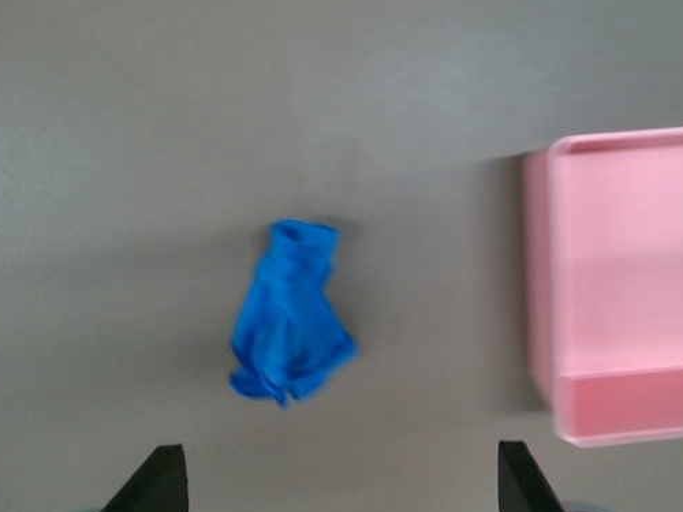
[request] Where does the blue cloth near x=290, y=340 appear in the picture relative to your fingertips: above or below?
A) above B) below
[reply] A
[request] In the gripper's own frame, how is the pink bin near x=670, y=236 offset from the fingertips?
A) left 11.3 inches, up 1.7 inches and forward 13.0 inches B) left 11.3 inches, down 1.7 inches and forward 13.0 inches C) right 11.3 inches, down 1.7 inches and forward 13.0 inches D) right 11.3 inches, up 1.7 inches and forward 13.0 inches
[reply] D
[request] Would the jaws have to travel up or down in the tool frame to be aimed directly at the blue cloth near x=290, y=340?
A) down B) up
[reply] A
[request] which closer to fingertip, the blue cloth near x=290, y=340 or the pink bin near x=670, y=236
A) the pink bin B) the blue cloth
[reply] B
